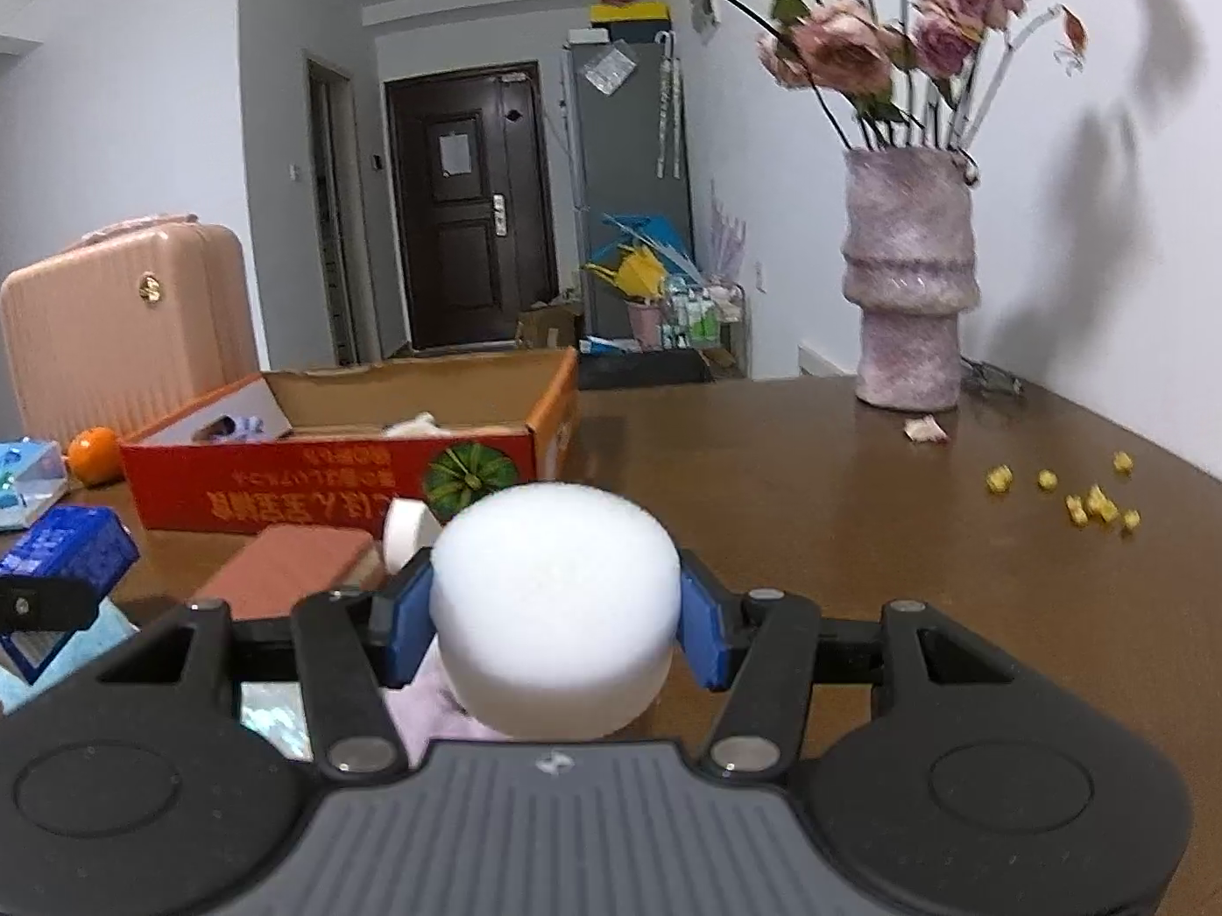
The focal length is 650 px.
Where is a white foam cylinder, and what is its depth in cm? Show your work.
Location: (557, 586)
Endpoints: (430, 605), (677, 619)
Size in the image = √((677 - 430)² + (619 - 605)²) = 247 px
Actual size ≈ 4.6 cm
Depth = focal length × actual size / size in the image = 650 × 4.6 / 247 = 12.1 cm
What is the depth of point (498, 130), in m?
4.516
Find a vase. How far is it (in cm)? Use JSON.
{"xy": [907, 250], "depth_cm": 48.9}
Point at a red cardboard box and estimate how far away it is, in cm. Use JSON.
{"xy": [324, 463], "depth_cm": 38.6}
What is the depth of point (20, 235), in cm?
256.7
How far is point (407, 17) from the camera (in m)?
4.012
